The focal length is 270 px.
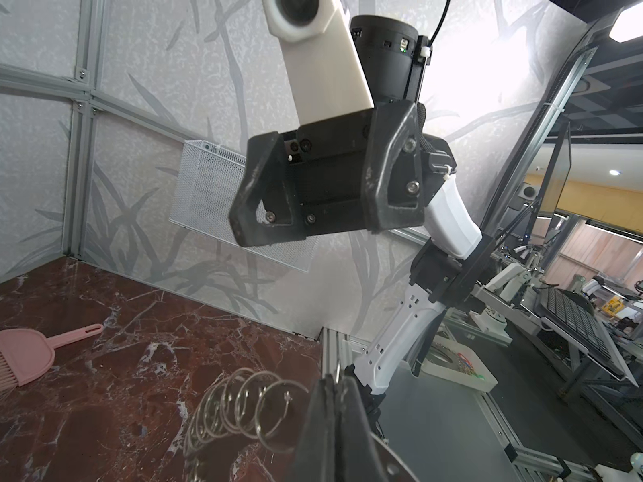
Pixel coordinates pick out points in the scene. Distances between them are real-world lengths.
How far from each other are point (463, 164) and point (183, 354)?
793 mm

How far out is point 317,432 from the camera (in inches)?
2.73

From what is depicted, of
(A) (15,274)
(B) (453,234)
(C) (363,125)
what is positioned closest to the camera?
(C) (363,125)

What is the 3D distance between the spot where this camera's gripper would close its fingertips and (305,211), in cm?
11.7

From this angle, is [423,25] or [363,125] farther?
[423,25]

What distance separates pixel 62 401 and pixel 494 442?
36.77 inches

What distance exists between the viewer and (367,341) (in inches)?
34.35

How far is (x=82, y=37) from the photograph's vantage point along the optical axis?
2.001 ft

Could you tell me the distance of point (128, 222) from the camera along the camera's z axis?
0.77 meters

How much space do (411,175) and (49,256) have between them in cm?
91.9

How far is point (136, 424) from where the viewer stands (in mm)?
454

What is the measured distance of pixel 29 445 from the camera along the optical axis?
0.39 m

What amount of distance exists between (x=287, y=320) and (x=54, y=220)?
0.65 meters

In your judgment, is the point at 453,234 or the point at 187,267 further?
the point at 187,267

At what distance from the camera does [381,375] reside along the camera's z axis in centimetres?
48.5

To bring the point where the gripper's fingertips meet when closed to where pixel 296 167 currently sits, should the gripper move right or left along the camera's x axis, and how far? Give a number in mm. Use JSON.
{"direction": "left", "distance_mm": 21}

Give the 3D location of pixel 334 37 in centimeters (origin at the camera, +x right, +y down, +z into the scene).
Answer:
(0.7, -10.2, 14.4)

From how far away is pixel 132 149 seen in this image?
0.71 metres

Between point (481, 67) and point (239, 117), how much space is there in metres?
0.60

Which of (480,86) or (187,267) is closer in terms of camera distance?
(480,86)

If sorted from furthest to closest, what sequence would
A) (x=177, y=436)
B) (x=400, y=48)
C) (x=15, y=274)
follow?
(x=15, y=274) → (x=177, y=436) → (x=400, y=48)

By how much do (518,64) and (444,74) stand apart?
0.574ft

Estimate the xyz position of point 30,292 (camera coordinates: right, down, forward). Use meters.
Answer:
(-0.605, 0.099, 0.596)

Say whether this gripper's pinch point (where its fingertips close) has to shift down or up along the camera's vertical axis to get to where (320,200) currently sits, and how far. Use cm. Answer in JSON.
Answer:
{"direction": "up", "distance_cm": 7.6}

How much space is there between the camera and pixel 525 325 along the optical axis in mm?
677

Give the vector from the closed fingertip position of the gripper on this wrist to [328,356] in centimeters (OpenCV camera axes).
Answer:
(1.6, 24.8, 65.0)

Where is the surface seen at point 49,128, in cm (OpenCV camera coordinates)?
(-59.5, -23.2, 62.3)
